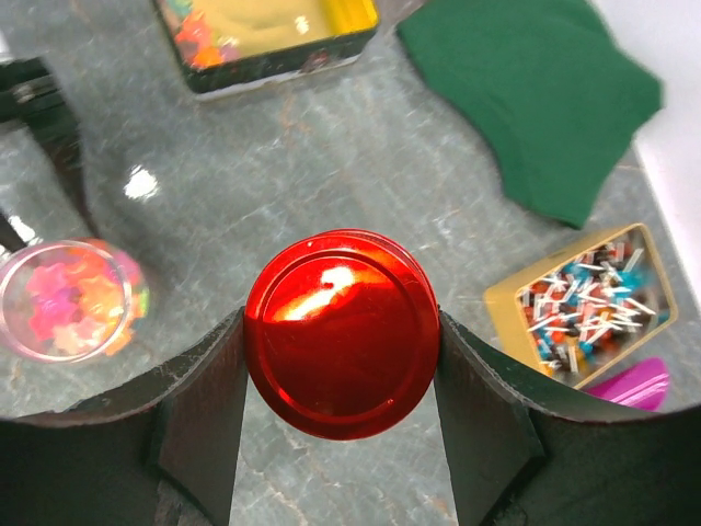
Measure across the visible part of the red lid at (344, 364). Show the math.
Physical span ≈ 6.4 cm
Endpoints: (335, 231), (349, 438)
Span in pixels = √((349 − 335)² + (438 − 231)²) = 207 px
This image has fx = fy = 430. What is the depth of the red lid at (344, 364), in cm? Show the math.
Distance from the camera = focal length × physical span / span in pixels = 430 × 6.4 / 207 = 13.3 cm
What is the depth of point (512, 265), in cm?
45.4
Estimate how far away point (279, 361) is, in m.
0.132
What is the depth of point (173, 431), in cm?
7.9
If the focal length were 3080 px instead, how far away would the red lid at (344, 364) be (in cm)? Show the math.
Distance from the camera = focal length × physical span / span in pixels = 3080 × 6.4 / 207 = 95.2 cm
